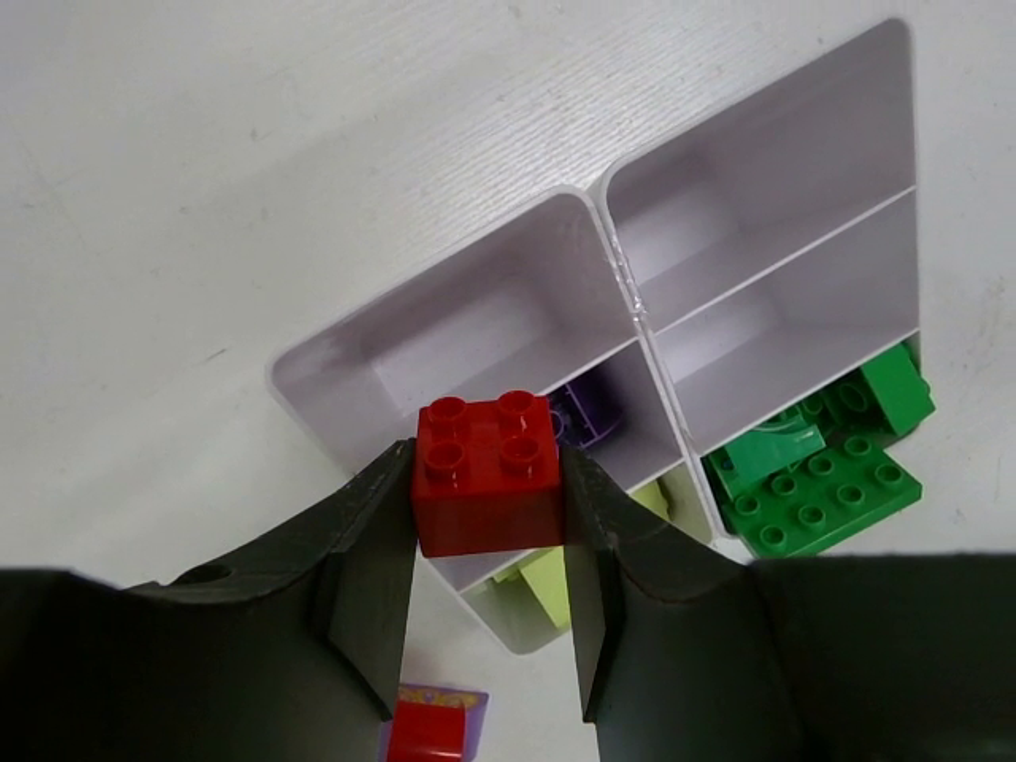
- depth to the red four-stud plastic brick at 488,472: 131 millimetres
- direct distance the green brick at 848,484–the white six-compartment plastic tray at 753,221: 124 millimetres
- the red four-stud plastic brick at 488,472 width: 31 millimetres
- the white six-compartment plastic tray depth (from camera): 279 millimetres
